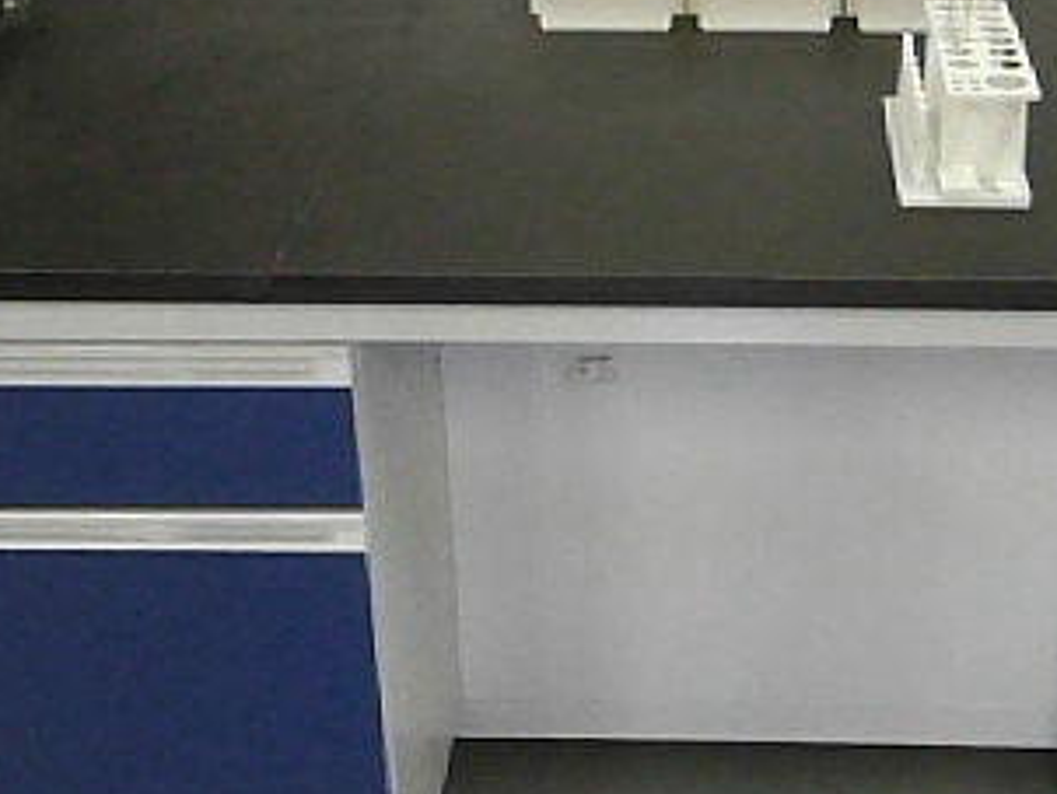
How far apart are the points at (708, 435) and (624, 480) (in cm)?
9.9
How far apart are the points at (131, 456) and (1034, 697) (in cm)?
98.3
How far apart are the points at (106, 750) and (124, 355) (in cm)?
38.6
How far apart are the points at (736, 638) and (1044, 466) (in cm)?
37.0
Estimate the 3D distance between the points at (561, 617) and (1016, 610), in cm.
46.7
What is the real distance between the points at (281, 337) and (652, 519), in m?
0.563
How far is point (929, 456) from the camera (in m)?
1.689
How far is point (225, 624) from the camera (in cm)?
138.2
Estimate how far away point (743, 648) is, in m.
1.793
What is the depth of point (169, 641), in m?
1.399
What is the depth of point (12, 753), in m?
1.452
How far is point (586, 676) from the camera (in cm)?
181.4
